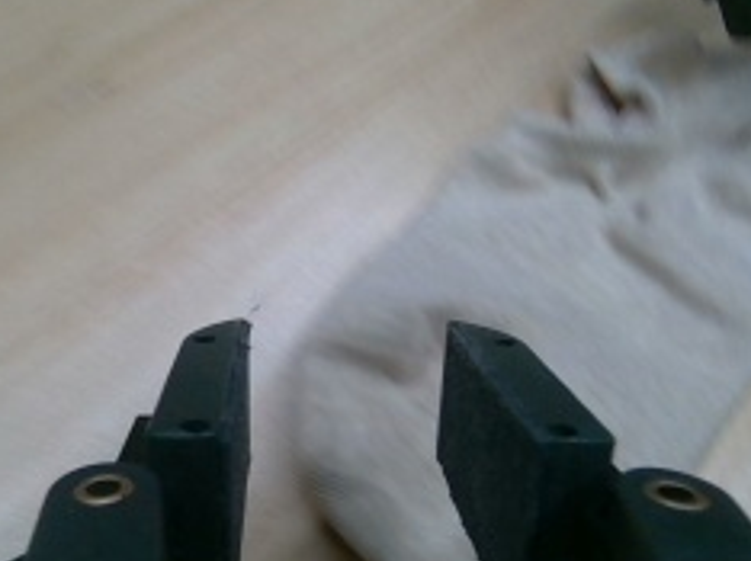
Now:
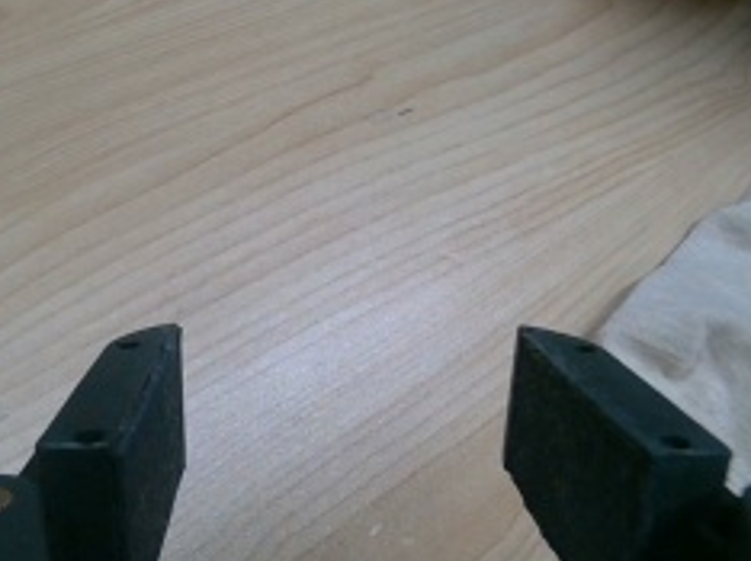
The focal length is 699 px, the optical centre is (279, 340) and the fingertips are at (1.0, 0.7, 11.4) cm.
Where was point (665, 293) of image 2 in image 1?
[396, 276]
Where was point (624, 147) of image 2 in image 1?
[367, 83]
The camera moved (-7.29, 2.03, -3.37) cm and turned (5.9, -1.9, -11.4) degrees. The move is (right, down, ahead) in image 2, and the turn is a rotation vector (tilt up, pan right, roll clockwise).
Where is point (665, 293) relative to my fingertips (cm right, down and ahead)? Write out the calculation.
Match in image 1: (396, 276)
Lens distortion: small
Without the rotation = (396, 276) rotated by (-5.9, 1.9, 11.4) degrees = (423, 374)
Parallax in x = 423 - 665 = -242 px
Pixels from centre = 423 - 279 = 144 px
Depth = (focal length × move right - pixels from centre × move ahead) / parallax = (699 × (-7.29) - 144 × (-3.37)) / (-242) = (-5095.71 - (-485.28)) / (-242) = -4610.43 / (-242) = 19.1 cm
Right of the camera = (x - centre x) × depth / focal length = (665 - 279) × 19.1 / 699 = 10.5 cm
Down from the camera = (y - centre y) × depth / focal length = (293 - 340) × 19.1 / 699 = -1.3 cm
Offset = (right, down, depth) - fingertips = (10.5, -1.3, 19.1) - (1.0, 0.7, 11.4) = (9.5, -2.0, 7.7) cm
Between the fingers? no
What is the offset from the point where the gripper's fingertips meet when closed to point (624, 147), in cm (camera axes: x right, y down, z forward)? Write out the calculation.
Match in image 1: (367, 83)
Lens distortion: small
Without the rotation = (367, 83) rotated by (-5.9, 1.9, 11.4) degrees = (428, 184)
Parallax in x = 428 - 624 = -196 px
Pixels from centre = 428 - 279 = 149 px
Depth = (focal length × move right - pixels from centre × move ahead) / parallax = (699 × (-7.29) - 149 × (-3.37)) / (-196) = (-5095.71 - (-502.13)) / (-196) = -4593.58 / (-196) = 23.4 cm
Right of the camera = (x - centre x) × depth / focal length = (624 - 279) × 23.4 / 699 = 11.5 cm
Down from the camera = (y - centre y) × depth / focal length = (147 - 340) × 23.4 / 699 = -6.5 cm
Offset = (right, down, depth) - fingertips = (11.5, -6.5, 23.4) - (1.0, 0.7, 11.4) = (10.5, -7.2, 12.0) cm
Between the fingers? no
